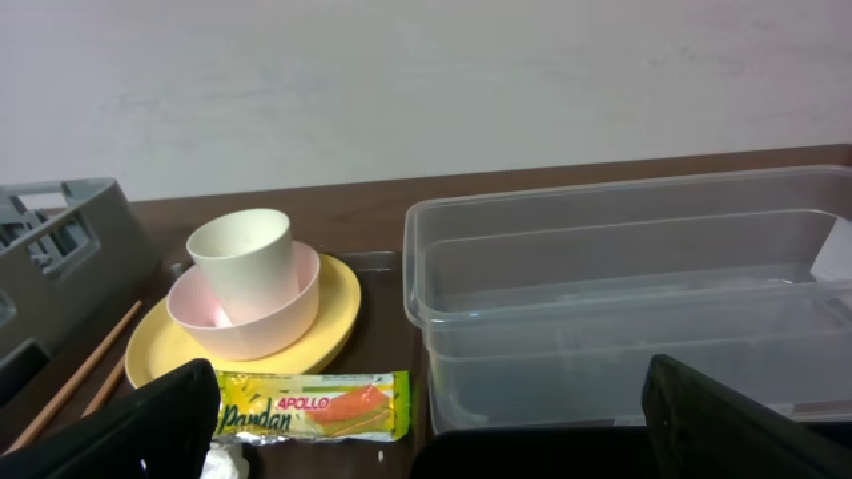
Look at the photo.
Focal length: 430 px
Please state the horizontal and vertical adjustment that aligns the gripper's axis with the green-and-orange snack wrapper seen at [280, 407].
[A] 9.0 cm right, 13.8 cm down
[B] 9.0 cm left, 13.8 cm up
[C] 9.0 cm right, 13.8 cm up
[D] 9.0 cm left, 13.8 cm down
[D]
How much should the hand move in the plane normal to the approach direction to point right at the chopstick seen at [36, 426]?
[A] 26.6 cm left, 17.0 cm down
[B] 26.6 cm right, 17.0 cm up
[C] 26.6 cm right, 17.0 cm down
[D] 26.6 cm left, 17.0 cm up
[A]
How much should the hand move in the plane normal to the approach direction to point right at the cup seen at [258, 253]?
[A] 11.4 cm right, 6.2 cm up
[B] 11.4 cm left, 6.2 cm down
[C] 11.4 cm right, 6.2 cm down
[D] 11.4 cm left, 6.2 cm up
[B]
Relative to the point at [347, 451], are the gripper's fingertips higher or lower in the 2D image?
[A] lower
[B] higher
[B]
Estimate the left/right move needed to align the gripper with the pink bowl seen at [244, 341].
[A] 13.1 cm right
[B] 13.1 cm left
[B]
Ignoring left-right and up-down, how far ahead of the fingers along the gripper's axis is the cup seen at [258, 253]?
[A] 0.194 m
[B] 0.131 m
[A]
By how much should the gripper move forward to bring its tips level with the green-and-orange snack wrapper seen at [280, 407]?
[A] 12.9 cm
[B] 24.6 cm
[A]
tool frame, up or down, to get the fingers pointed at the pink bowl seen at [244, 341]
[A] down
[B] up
[A]
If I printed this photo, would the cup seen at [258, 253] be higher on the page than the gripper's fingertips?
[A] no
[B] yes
[B]
